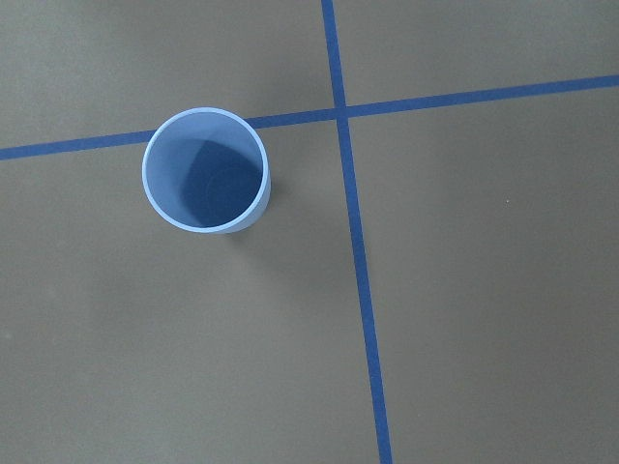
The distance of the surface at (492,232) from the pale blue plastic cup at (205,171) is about 9.8 inches.
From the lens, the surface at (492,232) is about 15.2 inches away.
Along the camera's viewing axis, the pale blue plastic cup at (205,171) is 14.5 inches out.
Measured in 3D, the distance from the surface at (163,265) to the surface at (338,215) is 6.2 inches.
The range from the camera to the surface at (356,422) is 14.9 inches.
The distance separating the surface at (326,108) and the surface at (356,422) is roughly 10.6 inches.
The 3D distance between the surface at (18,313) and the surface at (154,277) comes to 4.7 inches.
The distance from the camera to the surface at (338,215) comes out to 15.3 inches.
